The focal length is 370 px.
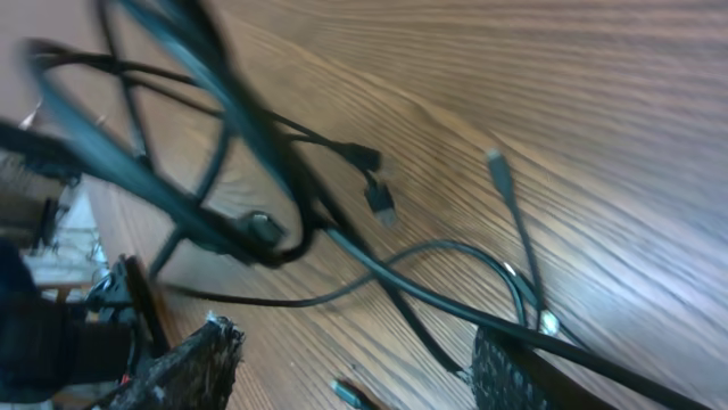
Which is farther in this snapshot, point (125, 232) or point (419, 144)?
point (125, 232)

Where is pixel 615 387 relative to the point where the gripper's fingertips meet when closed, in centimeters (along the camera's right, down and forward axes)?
(13.1, 6.0, 9.3)

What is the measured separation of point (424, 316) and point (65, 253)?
3.530 metres

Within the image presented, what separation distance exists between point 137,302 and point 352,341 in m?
0.312

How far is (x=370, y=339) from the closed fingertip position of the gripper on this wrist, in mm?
193

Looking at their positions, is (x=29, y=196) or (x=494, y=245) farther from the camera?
(x=29, y=196)

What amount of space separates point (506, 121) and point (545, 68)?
0.144 feet

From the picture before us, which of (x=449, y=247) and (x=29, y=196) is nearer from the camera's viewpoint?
(x=449, y=247)

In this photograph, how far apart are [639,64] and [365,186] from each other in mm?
204

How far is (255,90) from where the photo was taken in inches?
18.26

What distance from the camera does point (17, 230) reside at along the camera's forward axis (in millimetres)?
3113

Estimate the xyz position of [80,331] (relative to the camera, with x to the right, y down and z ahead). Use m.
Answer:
(-0.280, 0.128, 0.365)

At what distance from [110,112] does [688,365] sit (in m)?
0.923

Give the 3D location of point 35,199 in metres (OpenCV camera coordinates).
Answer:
(-2.863, -0.031, 3.219)

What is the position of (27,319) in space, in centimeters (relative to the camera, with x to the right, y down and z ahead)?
(-29.0, 10.1, 31.8)

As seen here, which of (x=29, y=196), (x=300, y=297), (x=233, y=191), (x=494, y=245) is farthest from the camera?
(x=29, y=196)

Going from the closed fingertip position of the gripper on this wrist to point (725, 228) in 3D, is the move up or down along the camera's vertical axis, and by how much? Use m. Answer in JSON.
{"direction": "up", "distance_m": 0.023}

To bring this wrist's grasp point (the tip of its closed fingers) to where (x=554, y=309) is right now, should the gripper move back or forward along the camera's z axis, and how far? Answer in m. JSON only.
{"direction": "forward", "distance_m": 0.118}

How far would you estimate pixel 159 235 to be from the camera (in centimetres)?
50.2

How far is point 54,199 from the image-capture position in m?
3.303

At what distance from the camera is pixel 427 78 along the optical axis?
0.312 metres

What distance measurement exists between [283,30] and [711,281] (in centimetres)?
46.8

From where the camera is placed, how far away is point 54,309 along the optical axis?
34.2cm

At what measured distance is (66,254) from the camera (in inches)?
111.86

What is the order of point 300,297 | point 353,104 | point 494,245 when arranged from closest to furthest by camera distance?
point 494,245 → point 300,297 → point 353,104

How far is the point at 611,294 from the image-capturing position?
7.86 inches

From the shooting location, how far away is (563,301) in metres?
0.212
